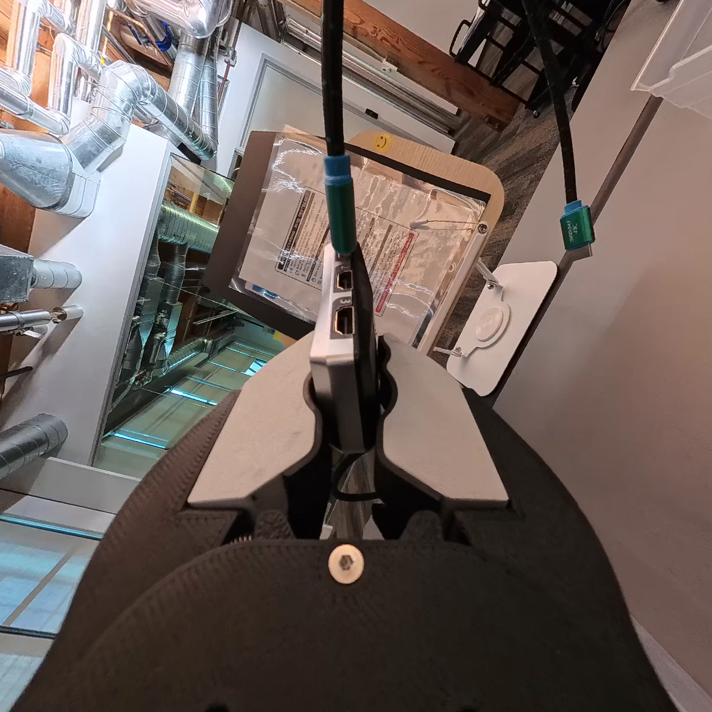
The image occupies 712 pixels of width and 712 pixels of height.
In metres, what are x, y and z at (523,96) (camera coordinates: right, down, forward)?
(1.351, -2.092, 2.405)

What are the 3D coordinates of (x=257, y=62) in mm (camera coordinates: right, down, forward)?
(-1067, -3197, 3250)

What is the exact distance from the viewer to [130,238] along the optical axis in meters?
2.377

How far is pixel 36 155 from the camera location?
1791 mm

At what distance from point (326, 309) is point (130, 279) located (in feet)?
10.007

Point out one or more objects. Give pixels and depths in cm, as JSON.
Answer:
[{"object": "laminated sheet", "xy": [385, 239], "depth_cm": 42.1}]

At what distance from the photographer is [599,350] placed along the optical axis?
325mm

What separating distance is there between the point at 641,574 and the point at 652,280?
0.266 m

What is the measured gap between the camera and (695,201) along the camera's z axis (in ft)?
0.951

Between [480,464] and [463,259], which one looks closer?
[480,464]

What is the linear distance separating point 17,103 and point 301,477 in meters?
2.708

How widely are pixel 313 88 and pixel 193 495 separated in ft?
15.002

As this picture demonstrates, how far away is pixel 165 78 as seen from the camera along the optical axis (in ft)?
10.411

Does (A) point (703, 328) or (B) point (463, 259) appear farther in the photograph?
(B) point (463, 259)

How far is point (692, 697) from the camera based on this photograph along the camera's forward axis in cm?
18.8

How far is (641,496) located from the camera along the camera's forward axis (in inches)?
9.74

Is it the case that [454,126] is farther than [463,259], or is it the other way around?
[454,126]

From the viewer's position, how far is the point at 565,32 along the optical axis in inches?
54.50
